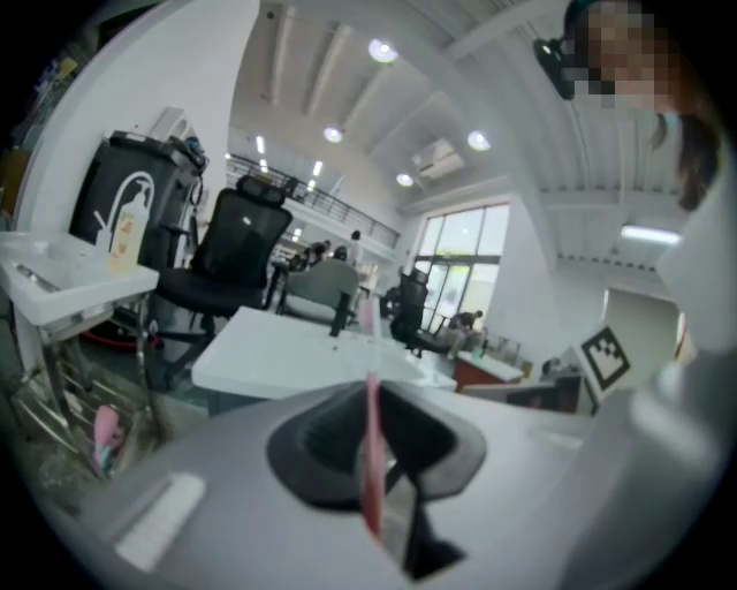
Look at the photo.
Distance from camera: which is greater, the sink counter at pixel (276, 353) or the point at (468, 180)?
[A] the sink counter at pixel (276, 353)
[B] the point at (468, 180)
B
